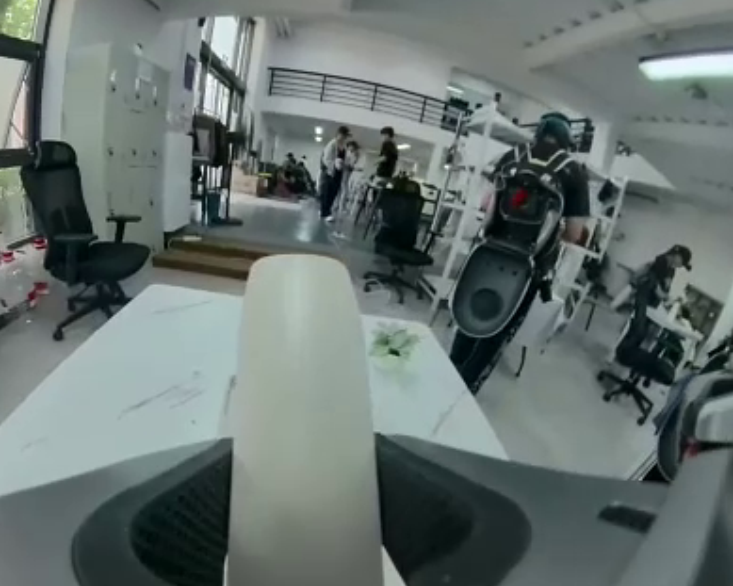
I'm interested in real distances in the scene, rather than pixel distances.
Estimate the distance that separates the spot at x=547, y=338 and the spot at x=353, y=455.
7.5 ft
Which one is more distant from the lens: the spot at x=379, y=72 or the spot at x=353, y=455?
the spot at x=379, y=72
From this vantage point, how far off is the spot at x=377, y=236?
9.7 ft
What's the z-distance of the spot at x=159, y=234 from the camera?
7.4 ft
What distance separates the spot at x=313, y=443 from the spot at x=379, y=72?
20.2 ft
